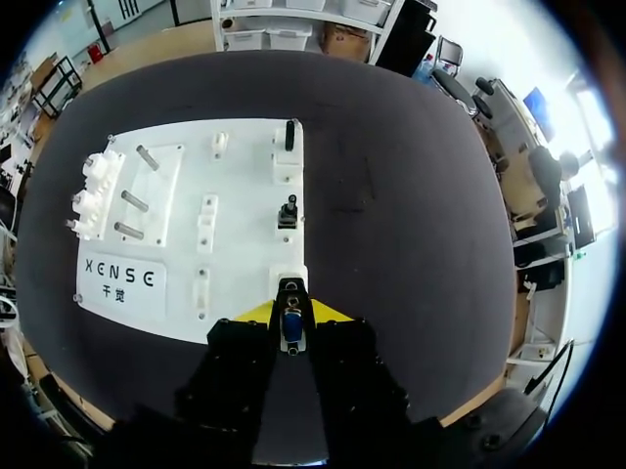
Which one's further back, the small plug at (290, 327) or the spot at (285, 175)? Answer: The spot at (285, 175)
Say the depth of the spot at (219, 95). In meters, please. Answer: 0.241 meters
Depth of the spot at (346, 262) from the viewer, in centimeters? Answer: 20.5 centimeters
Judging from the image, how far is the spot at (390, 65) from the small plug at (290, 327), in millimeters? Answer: 1739 millimeters
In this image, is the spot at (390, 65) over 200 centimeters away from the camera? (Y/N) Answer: N
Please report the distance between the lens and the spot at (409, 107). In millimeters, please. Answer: 294 millimeters
